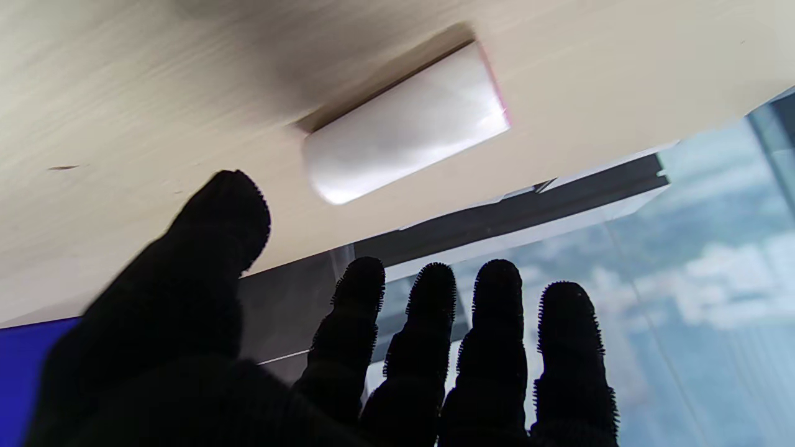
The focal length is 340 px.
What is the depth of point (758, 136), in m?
0.445
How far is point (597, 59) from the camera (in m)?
0.203
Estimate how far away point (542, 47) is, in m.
0.177
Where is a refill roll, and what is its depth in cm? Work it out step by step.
Location: (407, 127)
Opposite edges: (309, 177), (494, 84)
Apparent span = sqrt((494 - 309)^2 + (177 - 84)^2) = 207 px
Physical span: about 10.1 cm
Depth = focal length * physical span / apparent span = 340 * 10.1 / 207 = 16.6 cm
